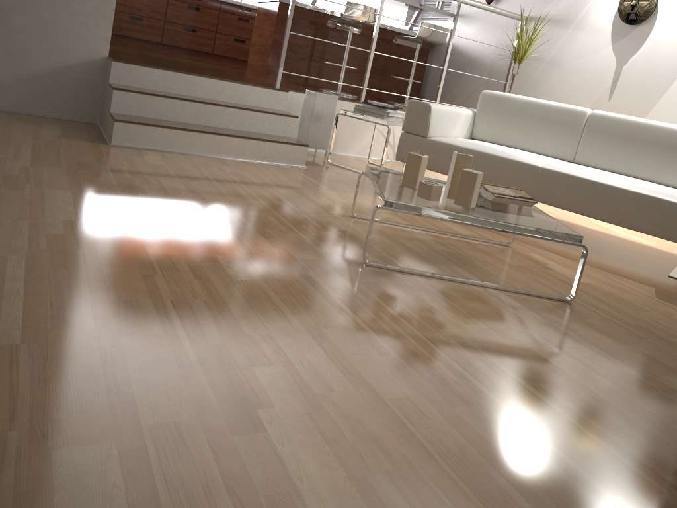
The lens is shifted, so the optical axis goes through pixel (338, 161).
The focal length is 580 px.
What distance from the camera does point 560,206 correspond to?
3.00 meters

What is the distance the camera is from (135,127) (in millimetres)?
3271

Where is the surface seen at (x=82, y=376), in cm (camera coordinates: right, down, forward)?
(-48, 40, 108)

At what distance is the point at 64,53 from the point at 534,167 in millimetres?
2950

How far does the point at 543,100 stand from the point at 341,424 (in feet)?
10.2

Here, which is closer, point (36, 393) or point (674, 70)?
point (36, 393)

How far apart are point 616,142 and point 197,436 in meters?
3.13

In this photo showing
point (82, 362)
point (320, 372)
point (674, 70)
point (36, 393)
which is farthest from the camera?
point (674, 70)

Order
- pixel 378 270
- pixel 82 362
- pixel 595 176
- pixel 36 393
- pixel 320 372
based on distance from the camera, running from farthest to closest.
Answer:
1. pixel 595 176
2. pixel 378 270
3. pixel 320 372
4. pixel 82 362
5. pixel 36 393

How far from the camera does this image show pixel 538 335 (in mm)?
1735

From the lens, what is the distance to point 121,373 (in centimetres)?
111

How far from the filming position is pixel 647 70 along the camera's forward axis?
4240mm

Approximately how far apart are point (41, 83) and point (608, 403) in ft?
11.7

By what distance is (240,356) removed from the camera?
1.26m

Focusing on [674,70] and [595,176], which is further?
[674,70]

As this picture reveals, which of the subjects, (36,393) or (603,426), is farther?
(603,426)

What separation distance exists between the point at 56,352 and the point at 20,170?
57.7 inches

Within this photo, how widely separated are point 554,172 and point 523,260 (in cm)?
67

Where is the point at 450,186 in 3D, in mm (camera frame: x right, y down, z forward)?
(439, 100, 2267)

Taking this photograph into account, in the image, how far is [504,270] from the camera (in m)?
2.35

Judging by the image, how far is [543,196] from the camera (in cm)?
305

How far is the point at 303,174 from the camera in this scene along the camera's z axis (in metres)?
3.55

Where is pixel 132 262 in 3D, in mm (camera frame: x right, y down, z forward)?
(-590, 289, 1658)
